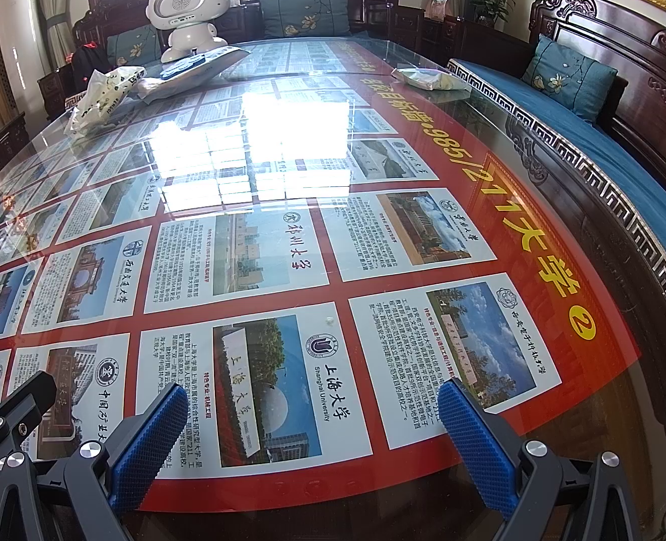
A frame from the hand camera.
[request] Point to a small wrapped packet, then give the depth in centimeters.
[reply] column 426, row 79, 39.1 centimeters
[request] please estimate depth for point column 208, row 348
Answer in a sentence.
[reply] It's about 12.9 centimeters away.
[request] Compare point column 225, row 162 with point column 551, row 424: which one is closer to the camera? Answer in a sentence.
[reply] That's point column 551, row 424.
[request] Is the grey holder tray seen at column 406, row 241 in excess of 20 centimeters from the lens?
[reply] I can't find the grey holder tray in this picture.
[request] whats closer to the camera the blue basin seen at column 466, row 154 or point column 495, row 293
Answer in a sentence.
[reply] I don't see the blue basin anywhere in the frame.
